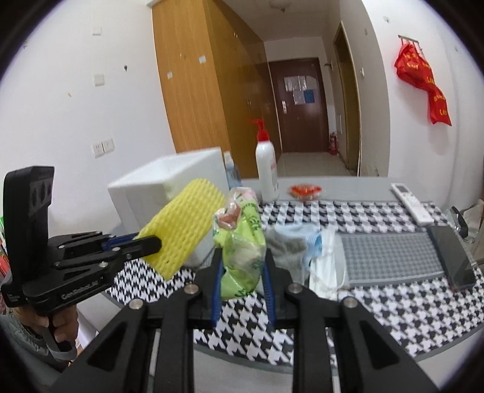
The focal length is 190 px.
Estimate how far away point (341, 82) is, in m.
1.930
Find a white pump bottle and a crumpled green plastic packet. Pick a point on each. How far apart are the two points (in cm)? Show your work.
White pump bottle: pixel (267, 169), depth ≈ 41.7 cm
Crumpled green plastic packet: pixel (242, 242), depth ≈ 9.8 cm
Difference in the image plane ≈ 11.8 cm
Depth difference = 41.7 - 9.8 = 31.9 cm
Distance = √(difference in the image plane² + depth difference²) = √(11.8² + 31.9²) = 34.0 cm
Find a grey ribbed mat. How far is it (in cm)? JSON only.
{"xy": [390, 257], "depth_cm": 22.2}
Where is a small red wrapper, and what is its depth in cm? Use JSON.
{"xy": [304, 190], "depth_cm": 43.5}
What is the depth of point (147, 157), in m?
1.365
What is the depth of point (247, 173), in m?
1.890
